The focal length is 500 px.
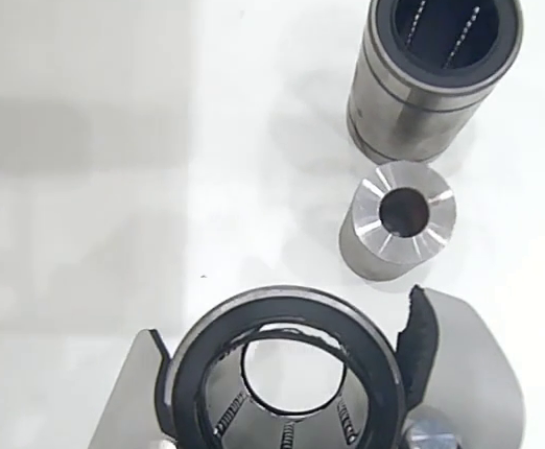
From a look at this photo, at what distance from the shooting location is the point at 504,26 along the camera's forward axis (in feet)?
0.567

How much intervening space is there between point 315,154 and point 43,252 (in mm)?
133

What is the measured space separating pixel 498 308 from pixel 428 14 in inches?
4.86

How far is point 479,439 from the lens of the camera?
0.076 m

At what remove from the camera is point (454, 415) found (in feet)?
0.258

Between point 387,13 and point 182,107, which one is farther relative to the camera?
point 182,107

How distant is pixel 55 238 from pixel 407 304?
0.535 ft

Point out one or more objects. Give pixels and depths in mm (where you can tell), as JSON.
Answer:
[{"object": "black-rimmed bearing", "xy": [279, 439]}, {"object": "small metal bushing", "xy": [395, 220], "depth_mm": 184}, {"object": "worktop", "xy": [69, 220], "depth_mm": 239}]

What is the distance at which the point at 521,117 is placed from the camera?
0.236m

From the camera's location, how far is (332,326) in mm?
98

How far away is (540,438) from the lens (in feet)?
0.659

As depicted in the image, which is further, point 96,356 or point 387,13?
point 96,356

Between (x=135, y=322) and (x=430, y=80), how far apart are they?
0.512 ft

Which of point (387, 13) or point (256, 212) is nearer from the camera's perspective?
point (387, 13)

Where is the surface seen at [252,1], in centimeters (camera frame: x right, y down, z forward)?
(-1.0, -10.3, 25.8)

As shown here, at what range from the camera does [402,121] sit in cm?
19.3

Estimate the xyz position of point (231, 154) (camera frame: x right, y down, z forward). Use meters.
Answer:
(-0.020, -0.031, 0.241)

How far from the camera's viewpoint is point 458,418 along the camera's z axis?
0.078 meters
